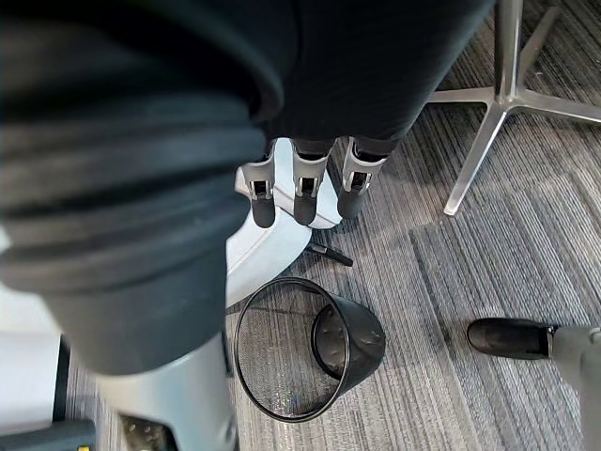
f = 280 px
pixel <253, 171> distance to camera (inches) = 4.9
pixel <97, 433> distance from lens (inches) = 41.9
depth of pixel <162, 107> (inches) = 1.8
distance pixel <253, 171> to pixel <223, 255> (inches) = 2.5
